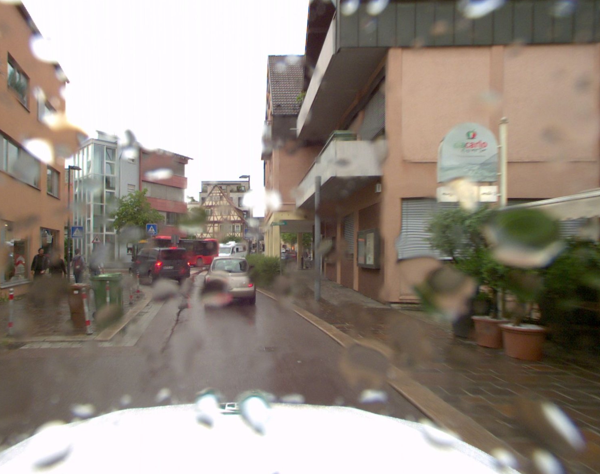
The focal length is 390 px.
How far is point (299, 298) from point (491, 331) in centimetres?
670

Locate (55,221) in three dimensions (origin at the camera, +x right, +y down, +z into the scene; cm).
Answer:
(-1170, -79, 1691)

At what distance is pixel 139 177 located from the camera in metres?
39.7

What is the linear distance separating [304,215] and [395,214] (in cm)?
972

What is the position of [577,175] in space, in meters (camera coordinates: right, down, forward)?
(7.34, -1.61, 12.29)

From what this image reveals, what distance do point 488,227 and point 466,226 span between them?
307 mm

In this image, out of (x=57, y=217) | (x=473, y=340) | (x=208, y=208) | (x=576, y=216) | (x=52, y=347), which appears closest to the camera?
(x=576, y=216)

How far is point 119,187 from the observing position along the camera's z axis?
38.0m

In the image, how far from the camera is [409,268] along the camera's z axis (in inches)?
461

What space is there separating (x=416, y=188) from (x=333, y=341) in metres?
6.21

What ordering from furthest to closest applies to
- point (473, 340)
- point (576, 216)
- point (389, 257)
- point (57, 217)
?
1. point (57, 217)
2. point (389, 257)
3. point (473, 340)
4. point (576, 216)

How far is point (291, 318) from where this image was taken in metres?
9.55

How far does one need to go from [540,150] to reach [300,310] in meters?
7.95

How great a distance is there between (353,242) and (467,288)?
25.3 ft

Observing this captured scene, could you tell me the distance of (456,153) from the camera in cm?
825

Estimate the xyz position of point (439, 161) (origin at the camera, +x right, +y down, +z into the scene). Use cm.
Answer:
(260, -144, 829)

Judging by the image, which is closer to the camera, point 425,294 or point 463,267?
point 463,267

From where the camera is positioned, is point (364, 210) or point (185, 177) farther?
point (185, 177)

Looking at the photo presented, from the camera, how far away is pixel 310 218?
68.0 feet

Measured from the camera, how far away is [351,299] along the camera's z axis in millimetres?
12686

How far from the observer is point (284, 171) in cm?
2065

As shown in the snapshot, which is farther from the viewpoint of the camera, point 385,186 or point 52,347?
point 385,186

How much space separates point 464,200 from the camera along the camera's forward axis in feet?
27.0
